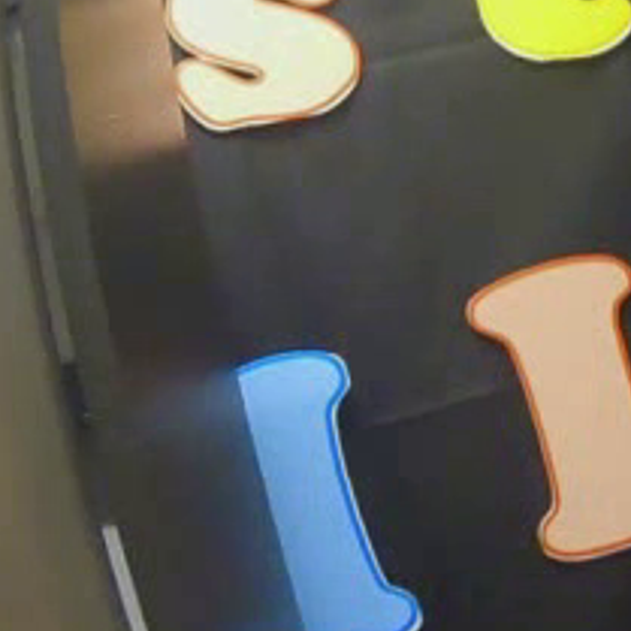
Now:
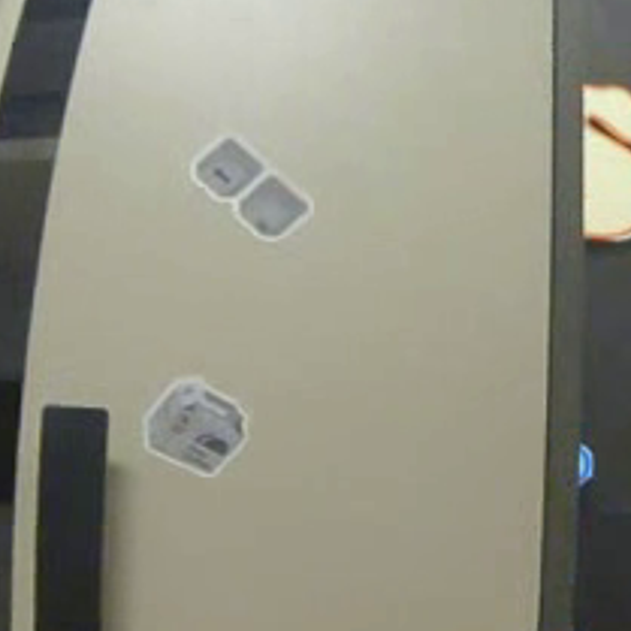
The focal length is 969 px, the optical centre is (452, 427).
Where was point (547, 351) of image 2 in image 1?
[59, 287]
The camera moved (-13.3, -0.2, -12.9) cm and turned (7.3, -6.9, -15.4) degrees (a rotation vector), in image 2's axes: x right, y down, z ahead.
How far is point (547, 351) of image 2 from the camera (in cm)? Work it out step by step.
In image 1: (59, 287)
Lens distortion: too large to triangulate
Depth ~ 47.2 cm
